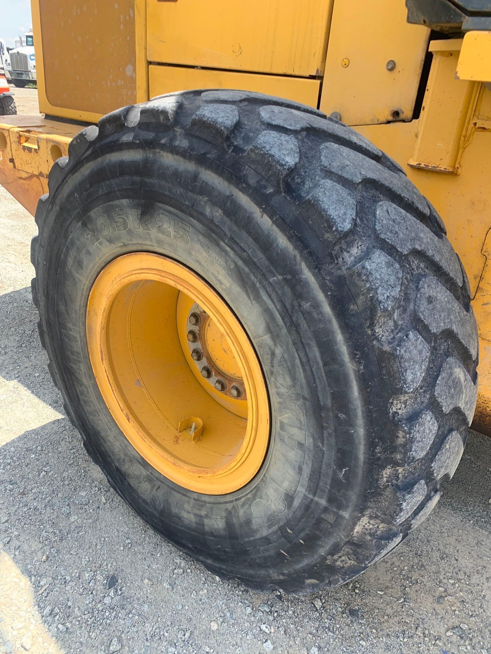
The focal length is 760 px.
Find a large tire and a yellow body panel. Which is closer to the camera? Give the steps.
Large tire: at (298, 310), depth ≈ 181.8 cm
Yellow body panel: at (231, 81), depth ≈ 257.4 cm
Depths: 181.8 < 257.4
Closer to the camera: large tire
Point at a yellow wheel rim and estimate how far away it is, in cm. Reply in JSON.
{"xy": [178, 374], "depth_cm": 256.1}
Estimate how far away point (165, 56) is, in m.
2.78
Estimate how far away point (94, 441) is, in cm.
253.0
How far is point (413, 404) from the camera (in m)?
1.81
